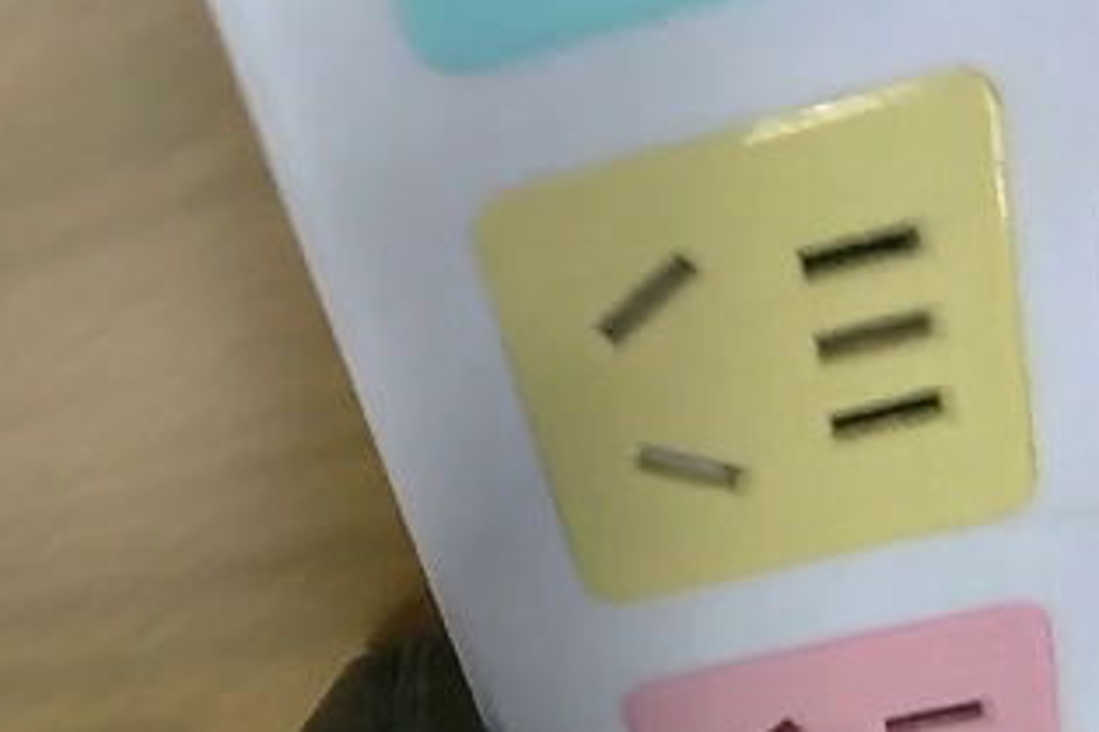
The breadth of the socket at x=761, y=323 is about 3.7 centimeters.
The straight-line distance between the white power strip at x=890, y=127 and the socket at x=761, y=323 is 1.6 centimeters.
